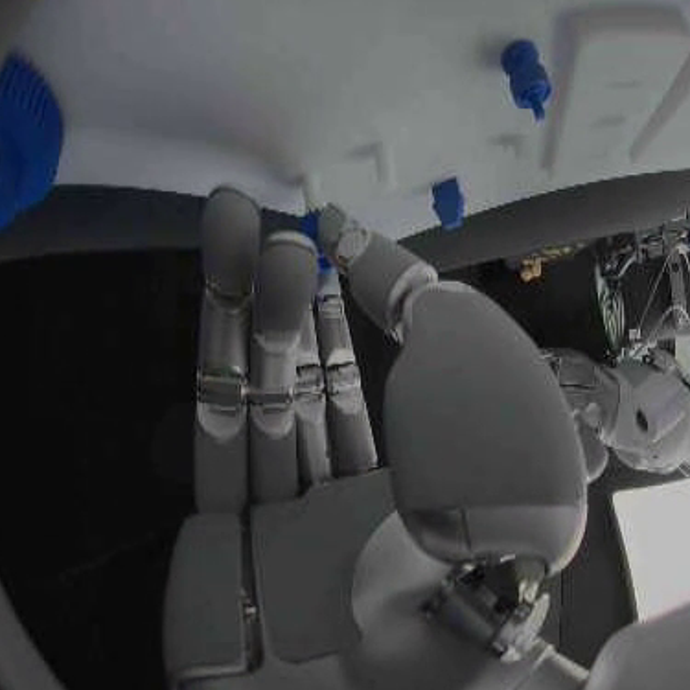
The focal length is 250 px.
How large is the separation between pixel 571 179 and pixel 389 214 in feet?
0.498

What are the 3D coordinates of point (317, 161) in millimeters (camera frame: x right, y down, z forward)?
(-15, -69, 104)

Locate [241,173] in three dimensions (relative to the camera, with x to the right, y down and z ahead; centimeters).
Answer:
(-5.0, -6.3, 10.0)

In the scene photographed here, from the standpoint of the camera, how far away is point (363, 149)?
101 millimetres

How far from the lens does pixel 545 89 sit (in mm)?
44

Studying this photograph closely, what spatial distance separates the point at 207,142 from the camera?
74mm

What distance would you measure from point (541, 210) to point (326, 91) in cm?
27.6

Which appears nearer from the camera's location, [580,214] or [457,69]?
[457,69]

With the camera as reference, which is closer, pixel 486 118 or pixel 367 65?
pixel 367 65

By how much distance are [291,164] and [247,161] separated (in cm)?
2.1

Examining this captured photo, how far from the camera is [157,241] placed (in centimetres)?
14.6

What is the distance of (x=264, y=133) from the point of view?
7.9cm

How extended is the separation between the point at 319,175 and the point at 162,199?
87mm

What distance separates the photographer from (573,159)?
3.66 inches

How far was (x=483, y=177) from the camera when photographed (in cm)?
13.2

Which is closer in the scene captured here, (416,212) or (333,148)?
(333,148)

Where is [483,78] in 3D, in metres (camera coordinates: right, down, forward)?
(0.047, -0.077, 0.059)

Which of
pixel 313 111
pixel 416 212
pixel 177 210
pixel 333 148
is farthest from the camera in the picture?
pixel 416 212

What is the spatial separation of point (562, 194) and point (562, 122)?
153mm

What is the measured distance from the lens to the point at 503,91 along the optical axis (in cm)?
6.3

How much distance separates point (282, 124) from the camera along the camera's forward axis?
0.253 feet

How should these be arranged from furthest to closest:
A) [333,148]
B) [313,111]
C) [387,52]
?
[333,148], [313,111], [387,52]

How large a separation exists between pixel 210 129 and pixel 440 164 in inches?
4.57
